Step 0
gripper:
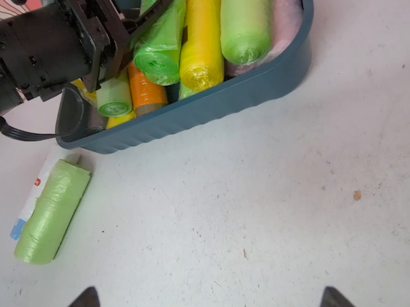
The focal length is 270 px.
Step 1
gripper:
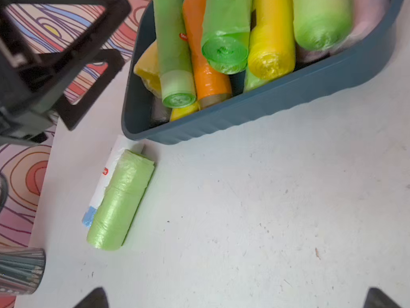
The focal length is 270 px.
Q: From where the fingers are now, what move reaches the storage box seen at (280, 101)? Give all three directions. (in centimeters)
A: right 4 cm; up 1 cm; forward 20 cm
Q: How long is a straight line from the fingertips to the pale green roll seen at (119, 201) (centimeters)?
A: 34 cm
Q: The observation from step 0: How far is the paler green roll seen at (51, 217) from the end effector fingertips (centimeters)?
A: 36 cm
